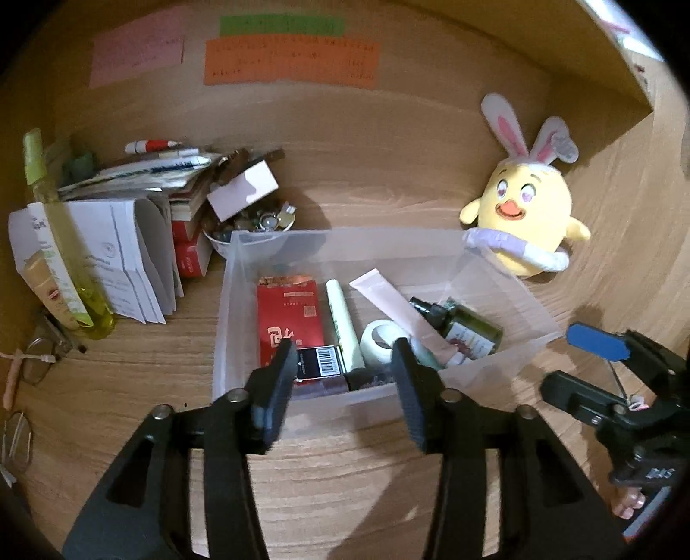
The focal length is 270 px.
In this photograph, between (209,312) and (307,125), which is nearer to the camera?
(209,312)

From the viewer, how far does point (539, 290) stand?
0.34 metres

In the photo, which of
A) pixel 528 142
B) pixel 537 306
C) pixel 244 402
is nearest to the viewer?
pixel 244 402

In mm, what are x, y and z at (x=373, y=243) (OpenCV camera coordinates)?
(28, -35, 258)

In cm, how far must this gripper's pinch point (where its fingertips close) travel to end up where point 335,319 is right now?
10.5

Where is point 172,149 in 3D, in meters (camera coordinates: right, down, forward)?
(-0.199, -0.149, 0.232)

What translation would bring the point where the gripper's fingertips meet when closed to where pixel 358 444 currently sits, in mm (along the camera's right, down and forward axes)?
(10, 85, 33)

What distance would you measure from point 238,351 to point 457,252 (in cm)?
25.8

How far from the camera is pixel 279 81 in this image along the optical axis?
239mm

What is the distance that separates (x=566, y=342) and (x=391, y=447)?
0.922ft

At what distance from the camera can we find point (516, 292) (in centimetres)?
21.8

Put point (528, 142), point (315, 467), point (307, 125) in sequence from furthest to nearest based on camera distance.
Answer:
1. point (528, 142)
2. point (307, 125)
3. point (315, 467)

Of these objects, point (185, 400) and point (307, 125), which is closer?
point (185, 400)

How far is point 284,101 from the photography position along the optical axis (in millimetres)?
258

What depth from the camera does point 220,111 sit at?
0.796 feet

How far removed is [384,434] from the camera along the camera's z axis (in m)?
0.17

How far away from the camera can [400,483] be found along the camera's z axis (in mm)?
141

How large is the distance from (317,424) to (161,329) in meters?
0.18

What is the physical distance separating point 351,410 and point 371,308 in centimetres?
14.6

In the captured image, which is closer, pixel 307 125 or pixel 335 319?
pixel 335 319

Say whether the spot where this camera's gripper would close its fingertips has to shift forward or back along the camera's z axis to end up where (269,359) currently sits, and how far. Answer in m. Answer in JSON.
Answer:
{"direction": "forward", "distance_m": 0.069}

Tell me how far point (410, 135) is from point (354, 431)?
1.152 feet

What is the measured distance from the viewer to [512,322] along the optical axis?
222 millimetres

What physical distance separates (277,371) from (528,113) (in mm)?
509

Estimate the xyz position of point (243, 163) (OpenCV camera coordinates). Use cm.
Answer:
(-10.4, -11.8, 24.0)

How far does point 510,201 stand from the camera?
30.1 cm

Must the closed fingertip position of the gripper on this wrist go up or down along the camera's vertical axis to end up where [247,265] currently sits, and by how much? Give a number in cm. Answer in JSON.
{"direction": "up", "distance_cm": 4.7}
